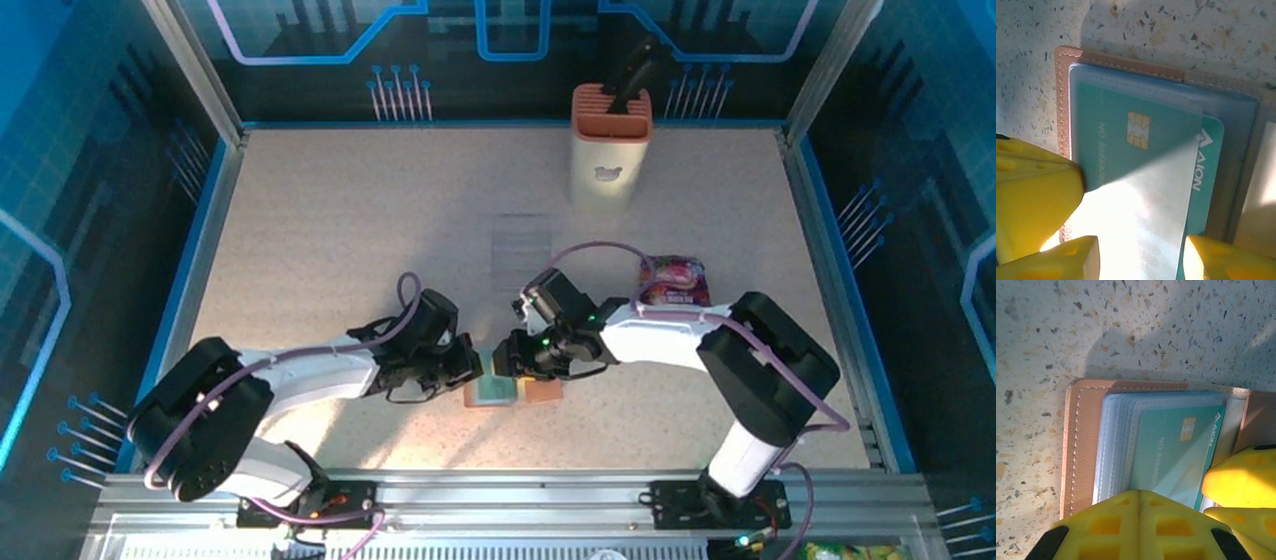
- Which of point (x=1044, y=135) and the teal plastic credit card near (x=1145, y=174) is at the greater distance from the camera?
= point (x=1044, y=135)
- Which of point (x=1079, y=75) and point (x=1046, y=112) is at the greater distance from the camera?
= point (x=1046, y=112)
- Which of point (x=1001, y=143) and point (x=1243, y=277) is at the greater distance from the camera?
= point (x=1001, y=143)
